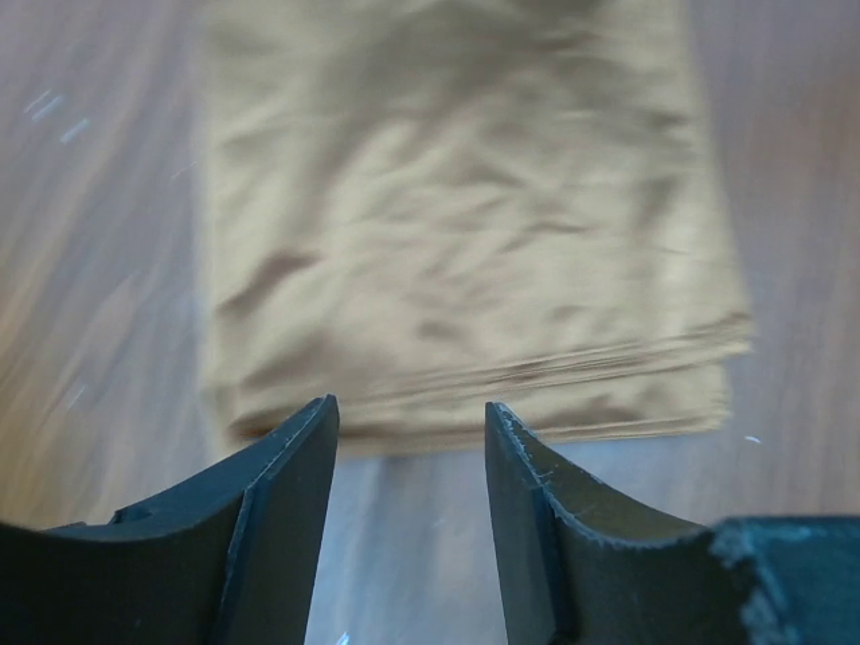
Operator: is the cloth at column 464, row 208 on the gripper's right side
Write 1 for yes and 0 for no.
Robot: 1
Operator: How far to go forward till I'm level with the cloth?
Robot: ~5.2 inches
